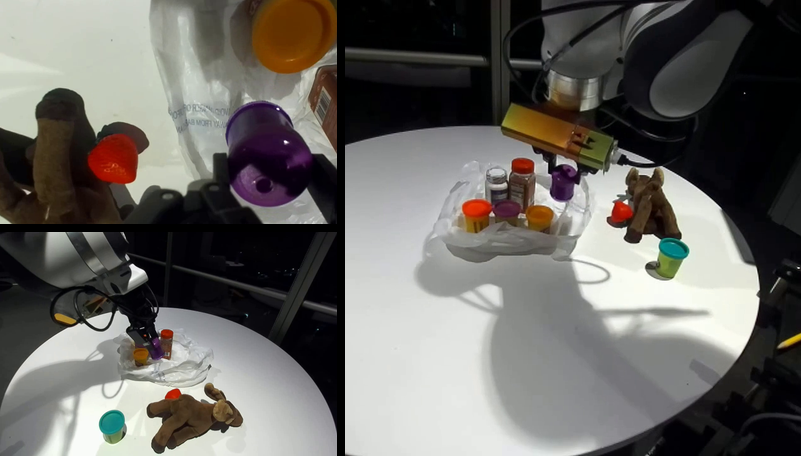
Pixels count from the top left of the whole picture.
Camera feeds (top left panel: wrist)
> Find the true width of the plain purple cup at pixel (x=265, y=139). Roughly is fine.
0.04 meters
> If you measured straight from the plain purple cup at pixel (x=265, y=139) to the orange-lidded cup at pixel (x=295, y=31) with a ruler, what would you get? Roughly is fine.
0.07 meters
